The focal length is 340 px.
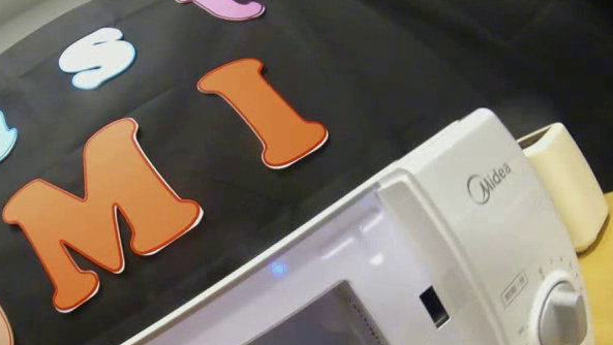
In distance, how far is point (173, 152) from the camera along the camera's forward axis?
1.948 feet

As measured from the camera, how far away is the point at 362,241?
0.142 meters

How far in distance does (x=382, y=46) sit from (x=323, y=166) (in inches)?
18.47

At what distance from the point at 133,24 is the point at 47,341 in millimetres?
914

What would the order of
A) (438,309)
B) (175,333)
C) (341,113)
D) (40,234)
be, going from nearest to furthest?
(175,333)
(438,309)
(40,234)
(341,113)

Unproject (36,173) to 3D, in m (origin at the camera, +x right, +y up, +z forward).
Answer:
(-0.547, 0.038, 0.522)

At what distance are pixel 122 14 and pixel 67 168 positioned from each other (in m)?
0.578

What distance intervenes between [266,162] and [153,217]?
0.240 meters

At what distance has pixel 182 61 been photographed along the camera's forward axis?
68.9 cm

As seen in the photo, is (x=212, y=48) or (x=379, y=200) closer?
(x=379, y=200)

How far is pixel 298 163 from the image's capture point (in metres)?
0.638

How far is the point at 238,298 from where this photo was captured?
125mm

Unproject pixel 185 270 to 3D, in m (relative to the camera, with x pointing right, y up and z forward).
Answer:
(-0.208, -0.190, 0.518)

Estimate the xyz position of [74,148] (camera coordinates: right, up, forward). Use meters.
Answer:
(-0.461, 0.086, 0.559)

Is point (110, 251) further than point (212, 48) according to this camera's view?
No

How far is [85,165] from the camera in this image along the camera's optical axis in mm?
548

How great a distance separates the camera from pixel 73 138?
1.862 ft

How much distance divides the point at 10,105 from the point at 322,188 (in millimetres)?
798

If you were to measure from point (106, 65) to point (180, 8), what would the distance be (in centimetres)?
29.2

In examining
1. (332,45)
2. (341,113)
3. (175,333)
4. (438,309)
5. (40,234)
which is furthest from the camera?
(332,45)

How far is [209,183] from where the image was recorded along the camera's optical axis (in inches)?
23.03

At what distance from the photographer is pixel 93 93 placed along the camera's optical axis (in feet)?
2.038
